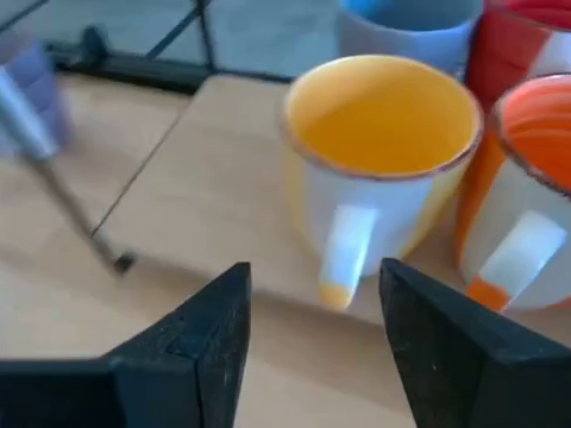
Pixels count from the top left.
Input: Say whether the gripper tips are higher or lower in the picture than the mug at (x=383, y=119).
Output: Lower
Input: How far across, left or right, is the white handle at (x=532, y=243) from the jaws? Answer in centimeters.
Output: 8.4cm right
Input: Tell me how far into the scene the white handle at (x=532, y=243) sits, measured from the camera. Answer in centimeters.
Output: About 14.3cm
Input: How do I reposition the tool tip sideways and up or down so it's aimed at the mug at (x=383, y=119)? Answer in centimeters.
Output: 4.1cm right, 3.2cm up
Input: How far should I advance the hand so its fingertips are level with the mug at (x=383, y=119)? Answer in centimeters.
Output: About 10.2cm
